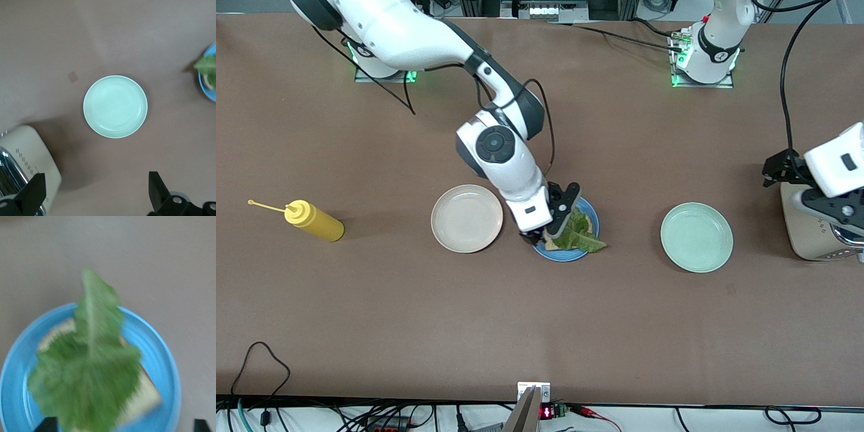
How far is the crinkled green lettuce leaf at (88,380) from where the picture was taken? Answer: 0.265 metres
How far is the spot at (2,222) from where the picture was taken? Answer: 0.362 metres
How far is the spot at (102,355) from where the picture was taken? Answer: 0.264 metres
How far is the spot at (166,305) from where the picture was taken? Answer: 0.304 metres
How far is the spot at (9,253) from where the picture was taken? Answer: 0.351 metres
